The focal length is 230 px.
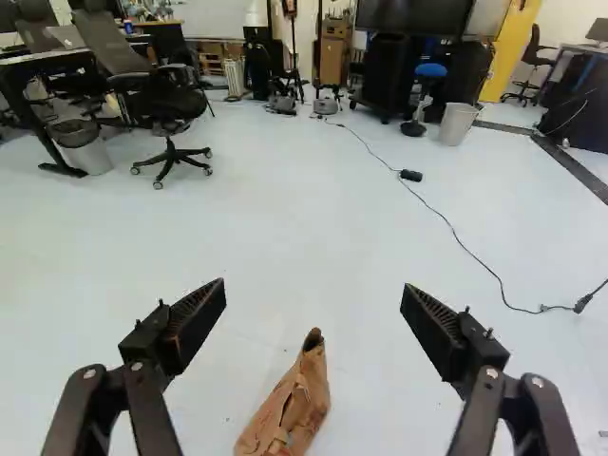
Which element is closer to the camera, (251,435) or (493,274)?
(251,435)

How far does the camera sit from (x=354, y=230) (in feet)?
5.084

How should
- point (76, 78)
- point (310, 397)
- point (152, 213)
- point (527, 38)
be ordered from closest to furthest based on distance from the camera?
point (310, 397), point (152, 213), point (76, 78), point (527, 38)

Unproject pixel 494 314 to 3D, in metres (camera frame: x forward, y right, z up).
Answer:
(1.108, 0.907, -0.383)

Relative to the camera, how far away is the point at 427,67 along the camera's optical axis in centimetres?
236.2

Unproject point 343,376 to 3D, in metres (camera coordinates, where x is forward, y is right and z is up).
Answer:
(0.901, 0.122, -0.556)

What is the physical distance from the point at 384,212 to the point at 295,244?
2.428ft

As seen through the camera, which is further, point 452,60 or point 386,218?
point 452,60

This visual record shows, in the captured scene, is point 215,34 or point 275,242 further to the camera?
point 215,34

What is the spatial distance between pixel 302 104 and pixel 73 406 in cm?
444.9

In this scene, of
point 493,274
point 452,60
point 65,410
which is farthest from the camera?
point 452,60

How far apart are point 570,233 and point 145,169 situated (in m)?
3.538

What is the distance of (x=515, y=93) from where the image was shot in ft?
14.118

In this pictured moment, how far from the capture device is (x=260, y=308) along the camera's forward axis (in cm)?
111.2

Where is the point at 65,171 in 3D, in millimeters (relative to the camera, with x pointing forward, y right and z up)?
(1946, -2211, 596)

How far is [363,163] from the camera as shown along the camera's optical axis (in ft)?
7.466

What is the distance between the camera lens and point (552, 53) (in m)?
3.743

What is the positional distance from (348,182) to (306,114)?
6.808 feet

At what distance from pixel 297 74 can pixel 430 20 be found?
2.117m

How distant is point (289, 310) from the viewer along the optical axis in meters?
1.109

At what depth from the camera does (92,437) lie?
0.266ft

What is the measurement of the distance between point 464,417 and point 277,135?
308.0 centimetres

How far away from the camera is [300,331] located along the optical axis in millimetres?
1034
